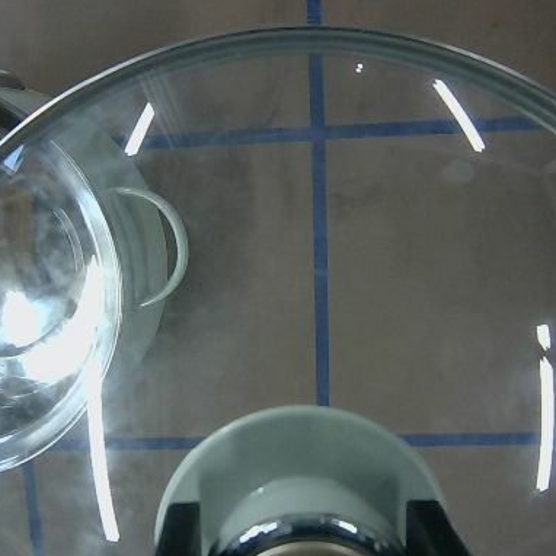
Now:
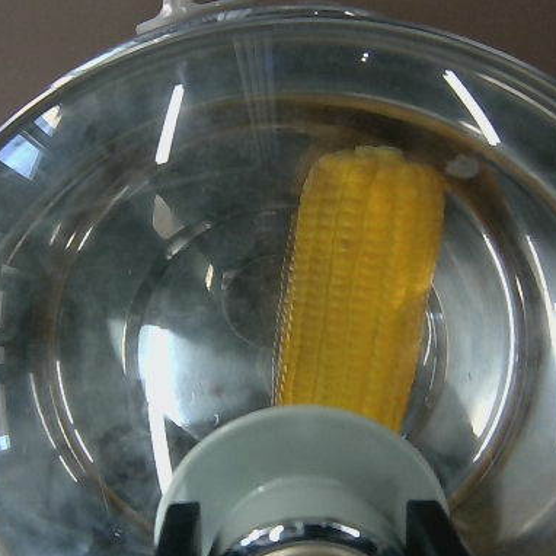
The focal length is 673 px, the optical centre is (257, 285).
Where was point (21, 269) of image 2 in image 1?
out of view
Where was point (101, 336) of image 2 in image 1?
out of view
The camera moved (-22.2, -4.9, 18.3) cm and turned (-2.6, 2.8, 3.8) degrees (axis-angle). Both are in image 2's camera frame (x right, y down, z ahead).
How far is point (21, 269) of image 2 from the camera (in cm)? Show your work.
Match in image 1: out of view, so can't triangulate
Depth ≈ 22.0 cm
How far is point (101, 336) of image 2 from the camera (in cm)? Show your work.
Match in image 1: out of view, so can't triangulate
Depth ≈ 27.1 cm
